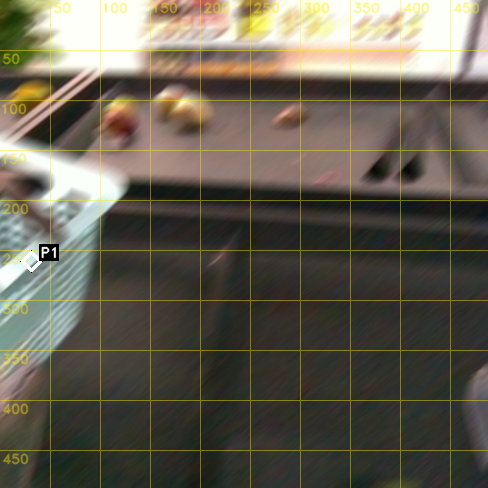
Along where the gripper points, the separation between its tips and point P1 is 25.2cm.
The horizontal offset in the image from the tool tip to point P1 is 14.0cm left.
